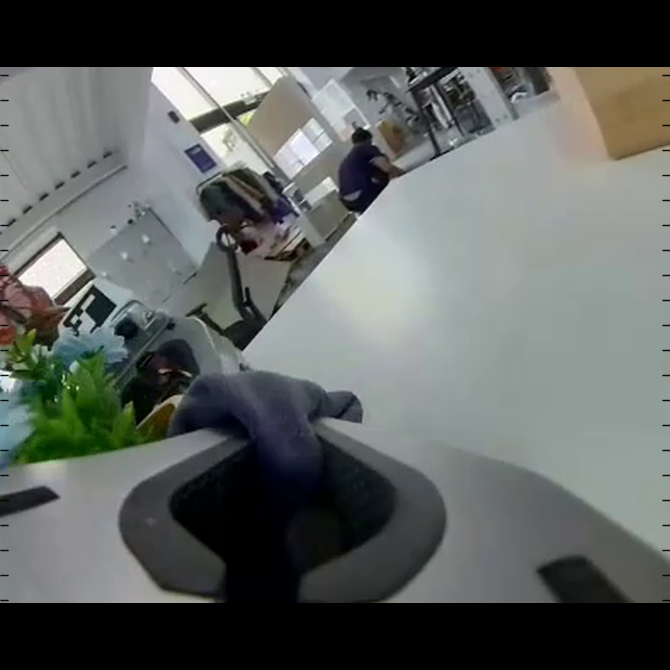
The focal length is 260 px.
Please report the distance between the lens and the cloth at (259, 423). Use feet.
0.3 feet
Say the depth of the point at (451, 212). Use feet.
0.9 feet
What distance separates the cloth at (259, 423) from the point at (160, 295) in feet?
9.5 feet
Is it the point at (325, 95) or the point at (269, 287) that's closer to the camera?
the point at (269, 287)
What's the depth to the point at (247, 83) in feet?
11.6 feet
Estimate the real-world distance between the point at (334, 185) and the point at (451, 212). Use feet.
11.4 feet
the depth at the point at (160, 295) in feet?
7.6 feet
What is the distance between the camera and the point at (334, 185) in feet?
10.4 feet
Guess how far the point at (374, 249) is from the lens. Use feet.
1.1 feet
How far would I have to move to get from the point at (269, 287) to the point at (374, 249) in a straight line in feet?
7.2 feet
